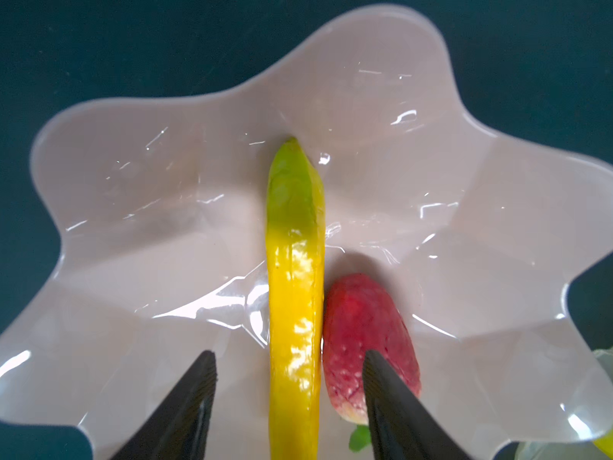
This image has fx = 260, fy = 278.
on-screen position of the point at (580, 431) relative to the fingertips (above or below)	below
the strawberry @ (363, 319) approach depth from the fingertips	3.6 centimeters
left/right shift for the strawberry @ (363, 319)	3.8 centimeters to the right
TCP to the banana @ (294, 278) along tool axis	3.2 centimeters
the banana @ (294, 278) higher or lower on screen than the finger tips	higher
